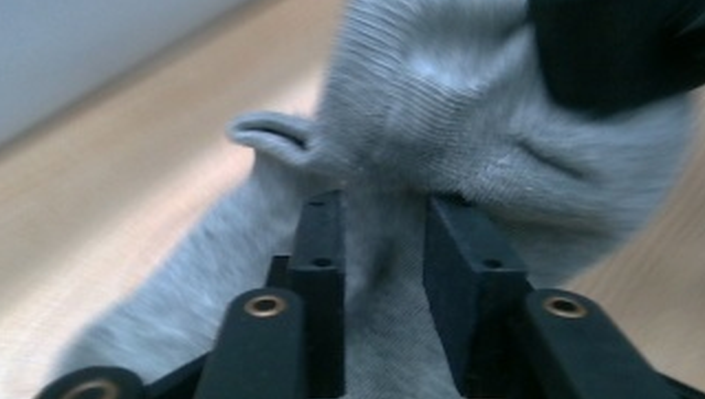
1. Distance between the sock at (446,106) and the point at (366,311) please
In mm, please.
roughly 47 millimeters
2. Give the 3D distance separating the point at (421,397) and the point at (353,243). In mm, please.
roughly 35 millimeters
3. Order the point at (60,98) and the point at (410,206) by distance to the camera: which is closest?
the point at (410,206)
